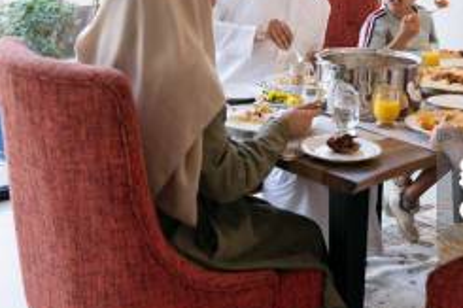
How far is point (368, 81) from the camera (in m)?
2.154
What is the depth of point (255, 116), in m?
2.068
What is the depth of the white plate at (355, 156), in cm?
180.9
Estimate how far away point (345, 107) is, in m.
1.914
